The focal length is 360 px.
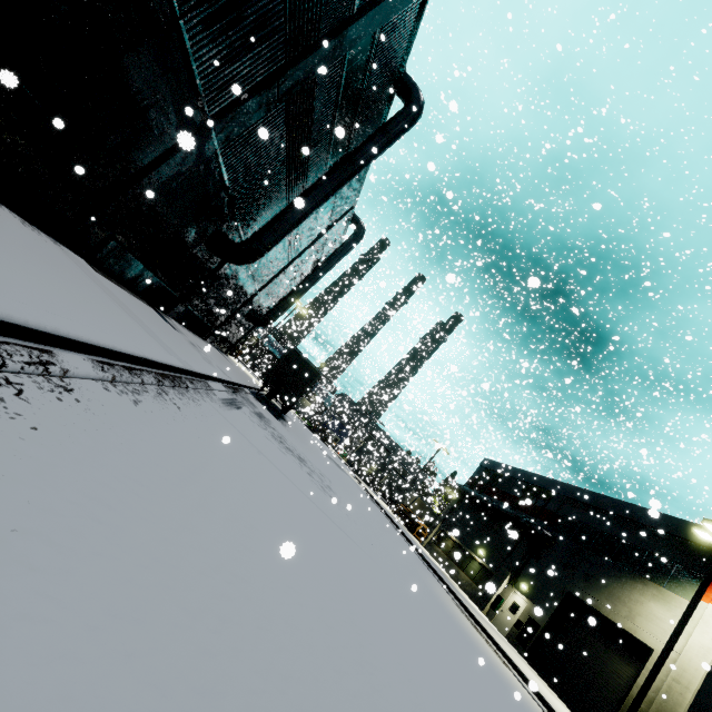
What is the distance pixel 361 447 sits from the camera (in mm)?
66375

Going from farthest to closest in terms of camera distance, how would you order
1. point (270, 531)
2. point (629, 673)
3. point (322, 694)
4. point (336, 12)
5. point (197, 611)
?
point (629, 673), point (336, 12), point (270, 531), point (322, 694), point (197, 611)

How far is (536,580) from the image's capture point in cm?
2284

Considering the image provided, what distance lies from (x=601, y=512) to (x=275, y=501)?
2516 centimetres

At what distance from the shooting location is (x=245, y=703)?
82.7 inches

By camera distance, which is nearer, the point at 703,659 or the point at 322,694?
the point at 322,694

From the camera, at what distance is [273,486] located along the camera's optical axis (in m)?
7.06

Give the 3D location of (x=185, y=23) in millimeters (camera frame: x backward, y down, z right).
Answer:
(-7301, -6810, -3502)

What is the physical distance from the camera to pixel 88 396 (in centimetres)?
379

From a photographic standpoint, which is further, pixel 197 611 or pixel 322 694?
pixel 322 694

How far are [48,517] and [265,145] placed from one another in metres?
13.6

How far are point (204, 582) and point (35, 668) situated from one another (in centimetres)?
142

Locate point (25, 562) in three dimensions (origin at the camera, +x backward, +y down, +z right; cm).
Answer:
(-173, 101, -161)

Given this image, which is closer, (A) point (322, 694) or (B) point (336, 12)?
(A) point (322, 694)

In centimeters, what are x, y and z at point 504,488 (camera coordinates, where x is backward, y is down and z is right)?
(-3197, 1194, 1334)

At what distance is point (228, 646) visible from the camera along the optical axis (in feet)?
7.85

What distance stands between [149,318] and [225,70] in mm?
6917

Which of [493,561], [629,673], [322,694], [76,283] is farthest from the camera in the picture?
[493,561]

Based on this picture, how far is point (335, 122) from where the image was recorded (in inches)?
604

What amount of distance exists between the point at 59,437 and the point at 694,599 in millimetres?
22174

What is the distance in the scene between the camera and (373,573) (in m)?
7.89

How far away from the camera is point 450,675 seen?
20.1 feet

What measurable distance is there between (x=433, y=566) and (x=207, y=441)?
20.0 meters
